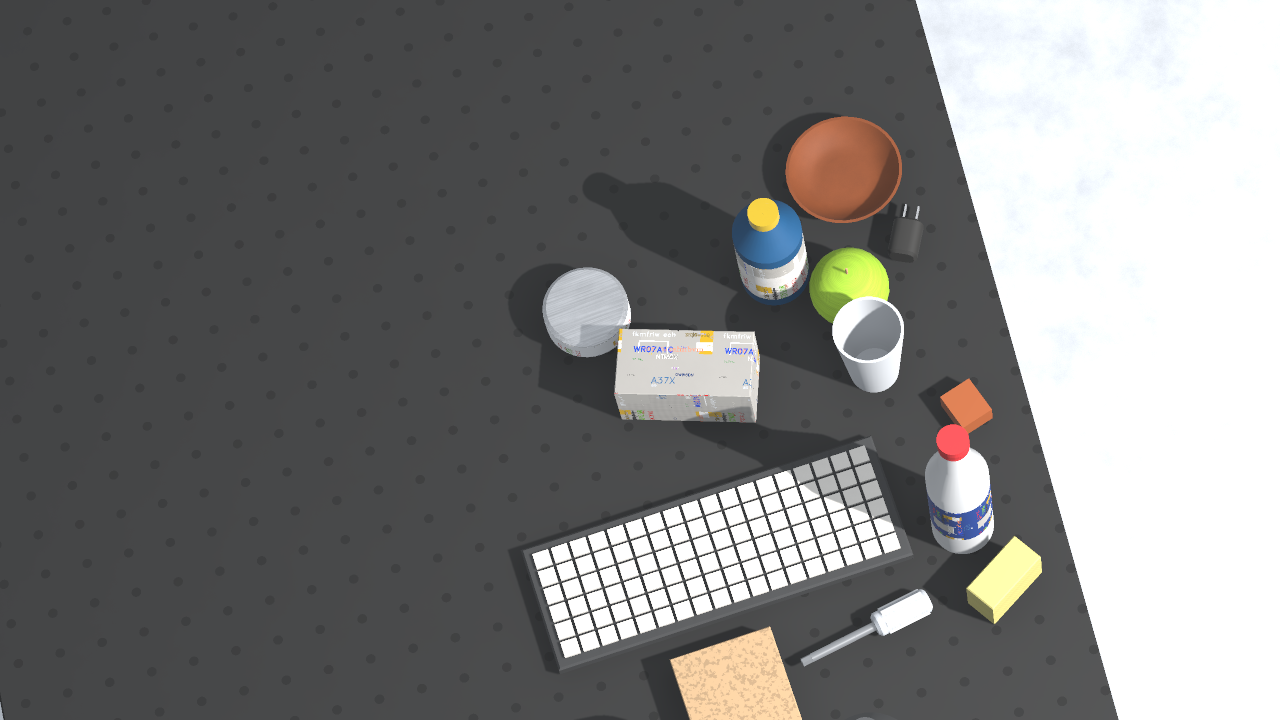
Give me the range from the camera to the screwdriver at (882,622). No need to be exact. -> 4.3 m
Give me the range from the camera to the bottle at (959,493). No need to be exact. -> 4.2 m
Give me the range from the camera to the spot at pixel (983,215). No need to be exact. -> 5.2 m
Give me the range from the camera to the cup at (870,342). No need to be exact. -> 4.4 m
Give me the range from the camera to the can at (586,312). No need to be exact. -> 4.4 m
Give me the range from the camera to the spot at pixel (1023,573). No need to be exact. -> 4.3 m
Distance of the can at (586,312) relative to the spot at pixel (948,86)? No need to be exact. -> 1.0 m
